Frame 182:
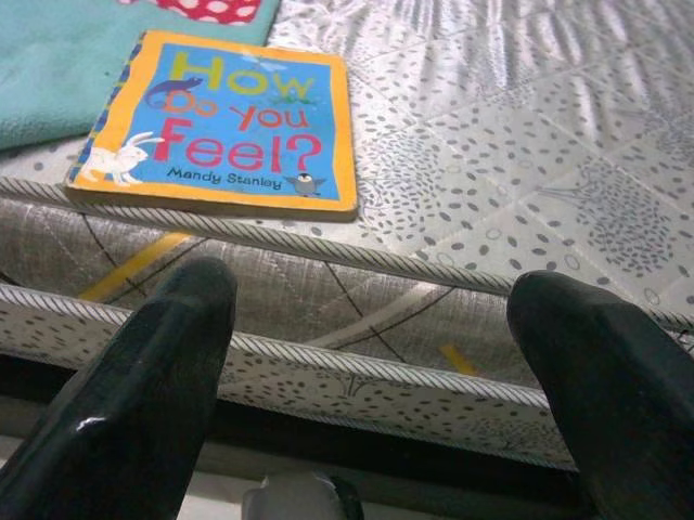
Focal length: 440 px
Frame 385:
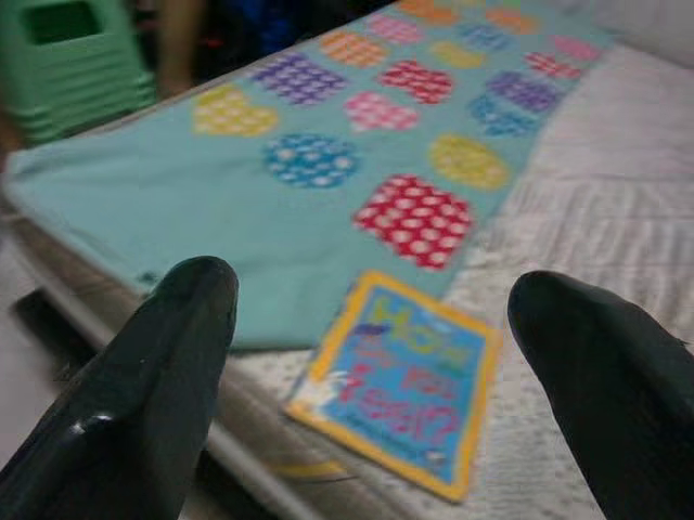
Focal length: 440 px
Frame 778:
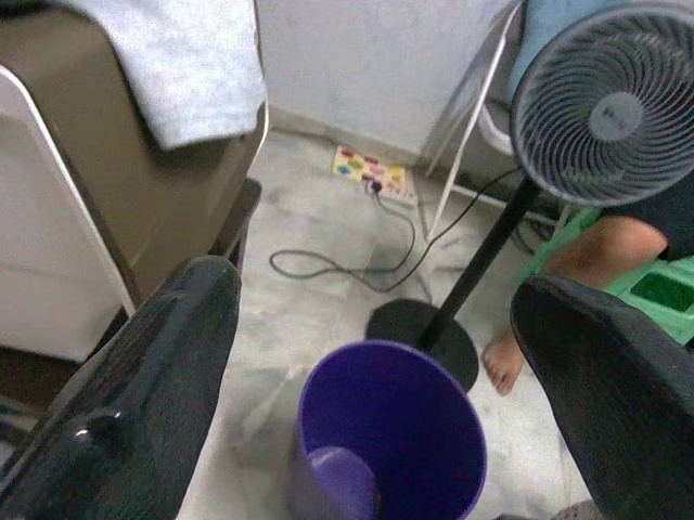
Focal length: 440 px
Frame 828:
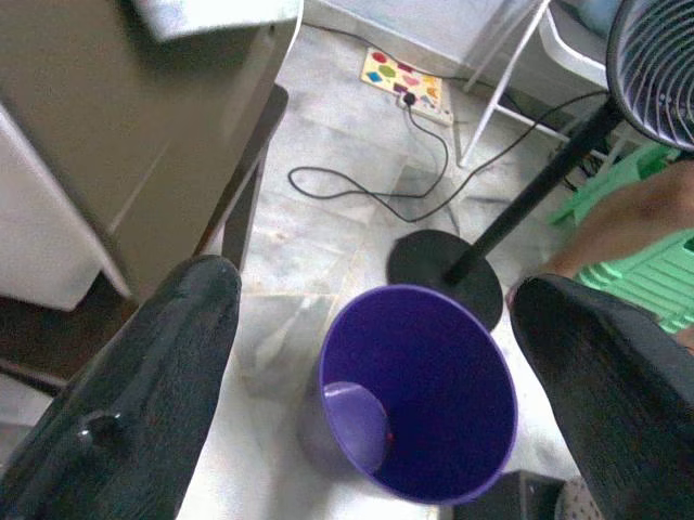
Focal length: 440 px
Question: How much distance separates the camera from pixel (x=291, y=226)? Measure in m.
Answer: 0.985 m

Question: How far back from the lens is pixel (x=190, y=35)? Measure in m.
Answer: 0.203 m

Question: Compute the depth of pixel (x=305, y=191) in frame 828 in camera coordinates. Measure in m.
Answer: 1.049 m

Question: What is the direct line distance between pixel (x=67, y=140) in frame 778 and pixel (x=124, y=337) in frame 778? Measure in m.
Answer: 0.188 m

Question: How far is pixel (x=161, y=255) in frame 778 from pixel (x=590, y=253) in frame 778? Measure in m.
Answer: 0.807 m

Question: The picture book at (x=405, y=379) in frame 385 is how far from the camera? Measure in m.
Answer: 0.428 m

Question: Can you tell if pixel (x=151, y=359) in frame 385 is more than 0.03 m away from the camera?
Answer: yes

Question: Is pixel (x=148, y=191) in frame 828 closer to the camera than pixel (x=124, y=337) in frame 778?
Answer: no

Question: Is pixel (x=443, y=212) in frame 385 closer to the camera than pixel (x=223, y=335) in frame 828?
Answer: no

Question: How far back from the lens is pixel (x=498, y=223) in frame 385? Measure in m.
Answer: 0.615 m

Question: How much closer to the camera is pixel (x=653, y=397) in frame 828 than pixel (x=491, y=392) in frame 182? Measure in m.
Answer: 0.225 m

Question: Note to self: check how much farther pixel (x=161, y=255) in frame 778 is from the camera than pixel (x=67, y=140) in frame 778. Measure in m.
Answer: 0.089 m

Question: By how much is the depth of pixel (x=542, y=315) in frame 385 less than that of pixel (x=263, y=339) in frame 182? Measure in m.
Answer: 0.198 m

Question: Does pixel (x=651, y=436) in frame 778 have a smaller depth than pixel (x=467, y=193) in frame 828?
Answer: yes

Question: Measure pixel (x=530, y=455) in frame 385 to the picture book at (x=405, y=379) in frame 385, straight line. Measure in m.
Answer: 0.132 m

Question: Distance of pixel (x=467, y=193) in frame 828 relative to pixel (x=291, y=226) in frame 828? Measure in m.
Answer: 0.552 m

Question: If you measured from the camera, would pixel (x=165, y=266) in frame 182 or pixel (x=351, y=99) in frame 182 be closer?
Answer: pixel (x=165, y=266) in frame 182

